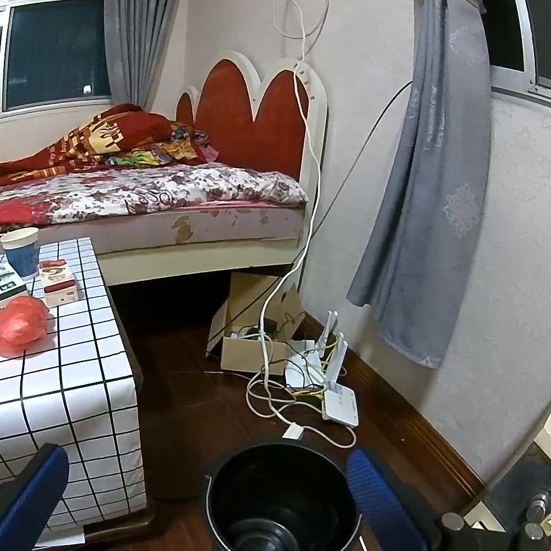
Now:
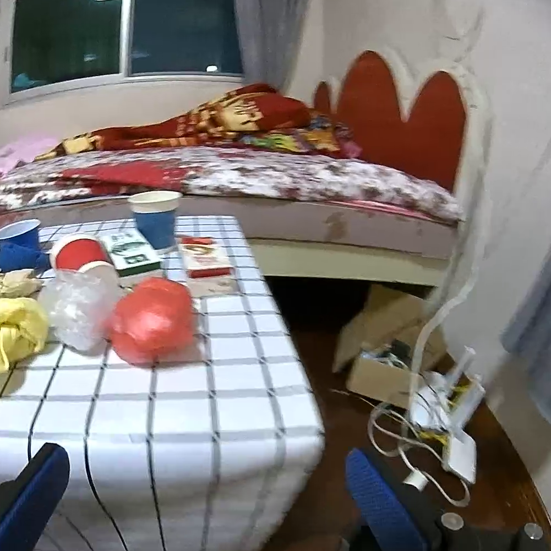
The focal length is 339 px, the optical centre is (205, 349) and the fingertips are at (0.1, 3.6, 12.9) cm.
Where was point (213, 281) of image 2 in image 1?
[63, 292]
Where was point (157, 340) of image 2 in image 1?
[20, 337]
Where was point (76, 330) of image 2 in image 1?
out of view
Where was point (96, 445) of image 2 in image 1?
out of view
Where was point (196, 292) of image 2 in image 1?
[52, 303]
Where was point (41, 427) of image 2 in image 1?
out of view
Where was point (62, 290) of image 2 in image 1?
out of view
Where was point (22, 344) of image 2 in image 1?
out of view
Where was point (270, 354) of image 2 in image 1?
[102, 335]
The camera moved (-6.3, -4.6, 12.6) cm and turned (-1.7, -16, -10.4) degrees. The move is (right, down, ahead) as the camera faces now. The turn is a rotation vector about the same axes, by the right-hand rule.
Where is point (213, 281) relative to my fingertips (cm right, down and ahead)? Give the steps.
In image 1: (63, 292)
Lens distortion: too large to triangulate
Depth ~ 36.2 cm
Right of the camera ~ 0.8 cm
Down from the camera ~ -7.5 cm
From the fingertips = (right, down, depth) - fingertips = (0.8, -7.5, 36.2) - (0.1, 3.6, 12.9) = (0.7, -11.1, 23.3) cm
Would the fingertips close on that exact spot? no
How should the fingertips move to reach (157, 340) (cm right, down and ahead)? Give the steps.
In image 1: (20, 337)
Lens distortion: too large to triangulate
Depth ~ 26.2 cm
Right of the camera = (x - centre x) * depth / focal length = (157 - 205) * 26.2 / 339 = -3.7 cm
Down from the camera = (y - centre y) * depth / focal length = (340 - 349) * 26.2 / 339 = -0.7 cm
From the fingertips = (right, down, depth) - fingertips = (-3.7, -0.7, 26.2) - (0.1, 3.6, 12.9) = (-3.8, -4.3, 13.3) cm
Would the fingertips close on that exact spot? no
